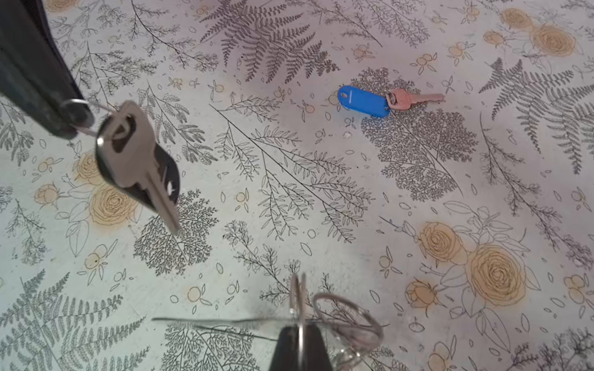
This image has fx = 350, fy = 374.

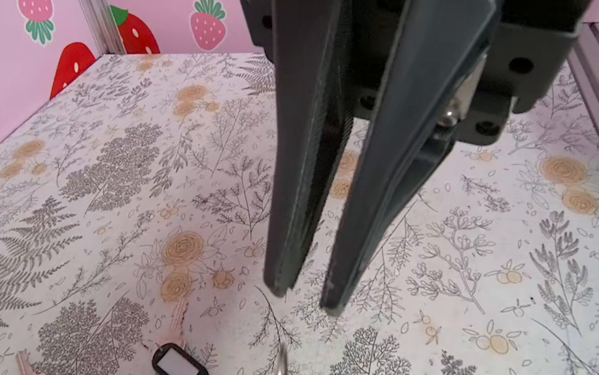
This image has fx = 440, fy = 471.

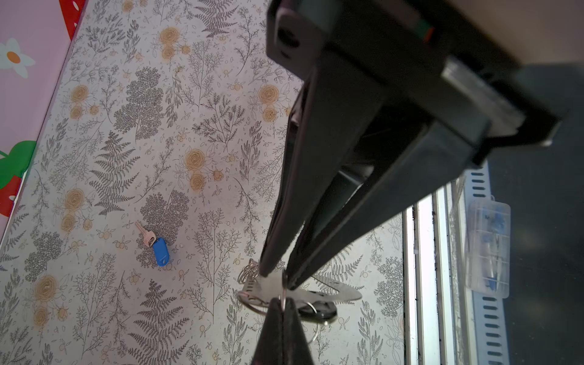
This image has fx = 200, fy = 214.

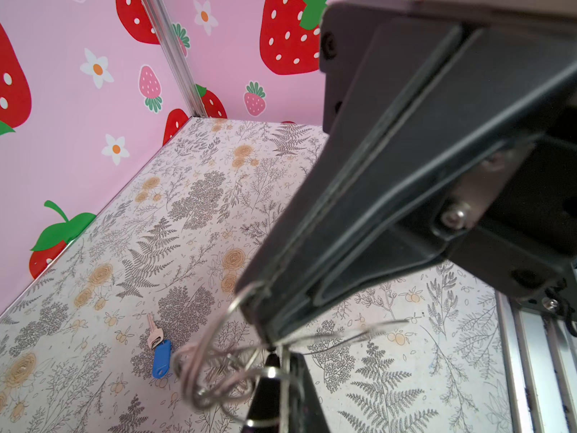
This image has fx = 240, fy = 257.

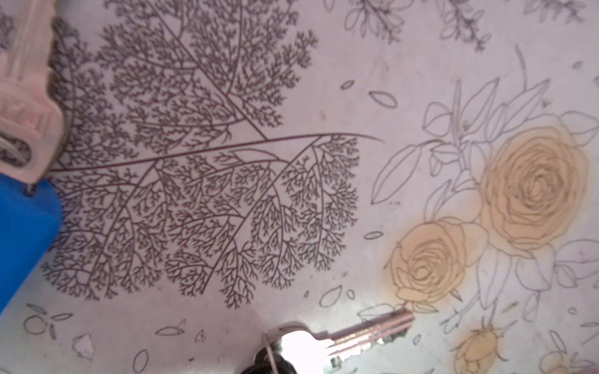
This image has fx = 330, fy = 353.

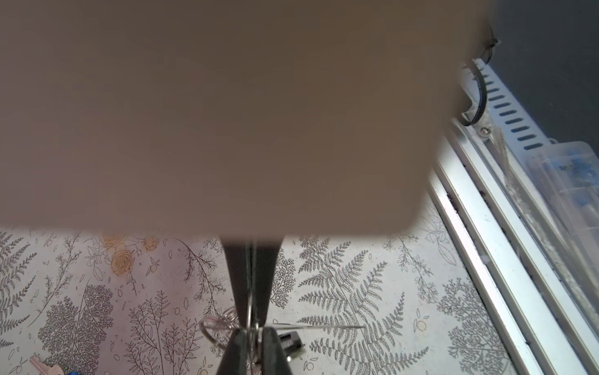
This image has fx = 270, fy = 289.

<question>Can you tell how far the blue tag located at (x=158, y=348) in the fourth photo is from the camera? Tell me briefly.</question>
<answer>Estimated at 0.320 meters.</answer>
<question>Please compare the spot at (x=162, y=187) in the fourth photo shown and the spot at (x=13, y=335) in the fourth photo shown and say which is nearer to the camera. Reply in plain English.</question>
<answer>Should be the spot at (x=13, y=335) in the fourth photo shown.</answer>
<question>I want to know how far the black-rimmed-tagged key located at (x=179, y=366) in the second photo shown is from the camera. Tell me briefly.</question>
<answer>Looks like 0.312 meters.</answer>
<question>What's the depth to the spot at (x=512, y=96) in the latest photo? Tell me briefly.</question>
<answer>Maybe 0.363 meters.</answer>
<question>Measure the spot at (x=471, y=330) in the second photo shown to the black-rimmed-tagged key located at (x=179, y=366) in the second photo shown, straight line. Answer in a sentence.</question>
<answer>They're about 0.208 meters apart.</answer>
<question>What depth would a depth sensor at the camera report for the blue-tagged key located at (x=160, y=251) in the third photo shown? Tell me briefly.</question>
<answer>Looks like 0.342 meters.</answer>
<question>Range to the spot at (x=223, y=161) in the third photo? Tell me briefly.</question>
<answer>0.375 meters.</answer>
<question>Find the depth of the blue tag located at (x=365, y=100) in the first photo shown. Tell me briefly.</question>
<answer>About 0.301 meters from the camera.</answer>
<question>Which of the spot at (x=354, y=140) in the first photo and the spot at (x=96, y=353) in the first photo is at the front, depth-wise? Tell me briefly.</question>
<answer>The spot at (x=96, y=353) in the first photo.</answer>
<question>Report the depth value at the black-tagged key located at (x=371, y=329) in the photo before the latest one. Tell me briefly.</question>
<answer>Roughly 0.108 meters.</answer>
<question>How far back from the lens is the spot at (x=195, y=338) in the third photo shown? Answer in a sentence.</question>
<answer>Its depth is about 0.320 meters.</answer>
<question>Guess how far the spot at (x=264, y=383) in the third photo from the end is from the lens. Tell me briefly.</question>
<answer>Around 0.074 meters.</answer>
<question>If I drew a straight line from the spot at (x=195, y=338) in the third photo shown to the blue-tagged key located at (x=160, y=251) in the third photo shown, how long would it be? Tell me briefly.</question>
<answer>Just about 0.142 meters.</answer>
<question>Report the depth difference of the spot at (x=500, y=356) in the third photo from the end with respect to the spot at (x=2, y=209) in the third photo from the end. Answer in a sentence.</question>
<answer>My estimate is -0.131 meters.</answer>
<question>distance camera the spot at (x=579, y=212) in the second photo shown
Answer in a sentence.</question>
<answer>The spot at (x=579, y=212) in the second photo shown sits about 0.380 meters away.</answer>
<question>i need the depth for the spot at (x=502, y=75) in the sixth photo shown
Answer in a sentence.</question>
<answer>I'd estimate 0.376 meters.</answer>
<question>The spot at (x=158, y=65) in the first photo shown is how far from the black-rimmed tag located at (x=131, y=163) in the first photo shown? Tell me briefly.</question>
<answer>Estimated: 0.266 meters.</answer>
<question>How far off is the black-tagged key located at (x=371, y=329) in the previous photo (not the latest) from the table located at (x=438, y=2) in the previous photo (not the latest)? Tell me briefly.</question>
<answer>About 0.093 meters apart.</answer>
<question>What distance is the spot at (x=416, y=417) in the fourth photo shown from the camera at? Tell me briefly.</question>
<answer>Around 0.249 meters.</answer>
